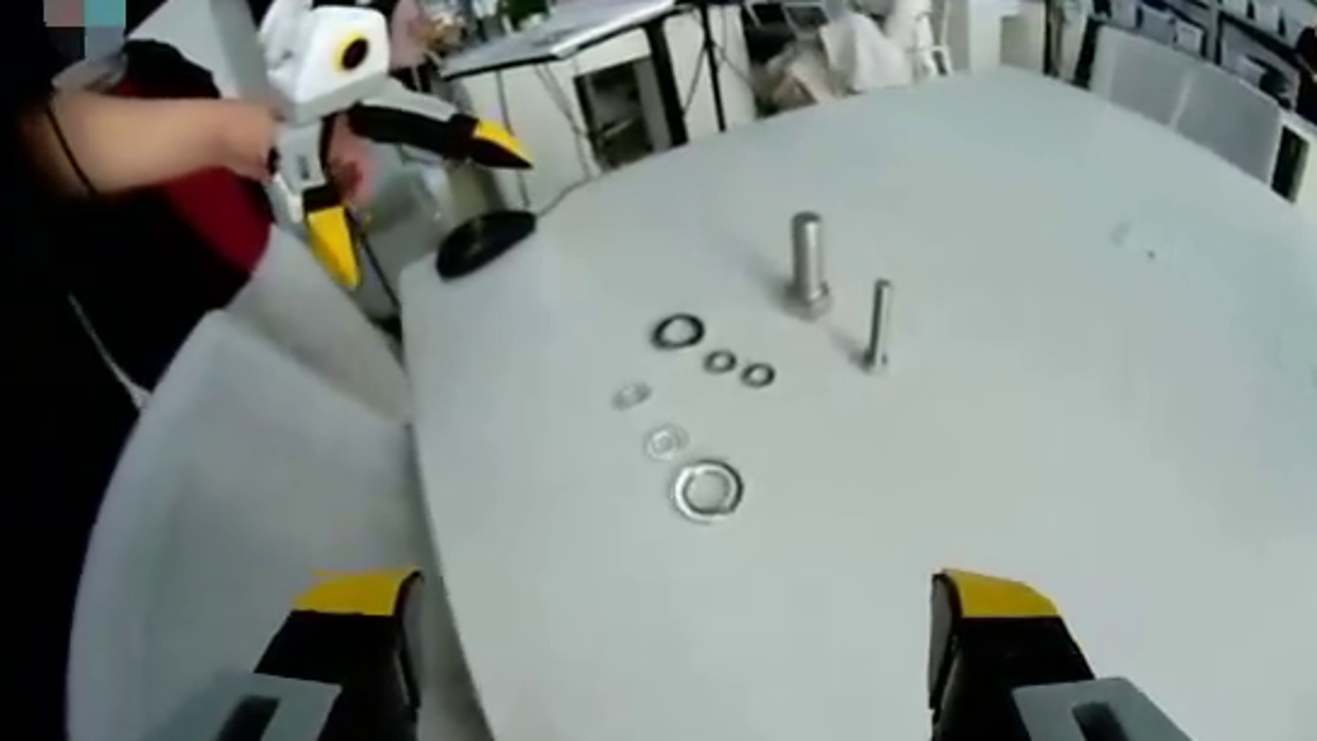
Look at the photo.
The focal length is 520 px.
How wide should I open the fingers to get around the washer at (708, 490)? 3.3 cm
